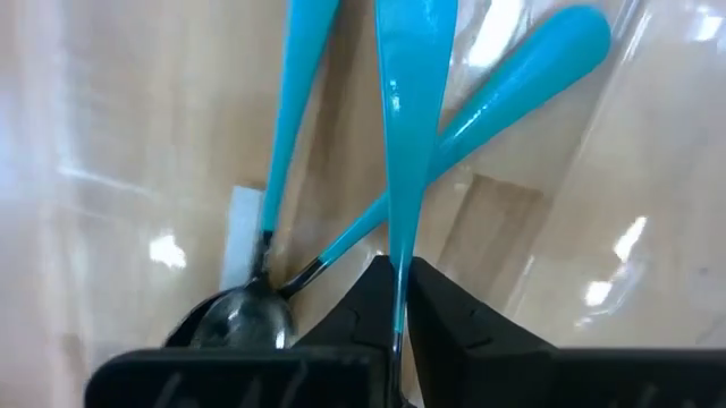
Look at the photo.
deeper of the point at x=268, y=337 and the handle at x=396, y=297 = point at x=268, y=337
camera depth of the point at x=177, y=168 (inches) = 4.4
camera proximity the point at x=495, y=286 vs the teal-handled spoon at x=399, y=135 = teal-handled spoon at x=399, y=135
front-most of the point at x=285, y=20, the point at x=86, y=323 = point at x=285, y=20
the point at x=323, y=87 distance from lens (inches) = 4.0
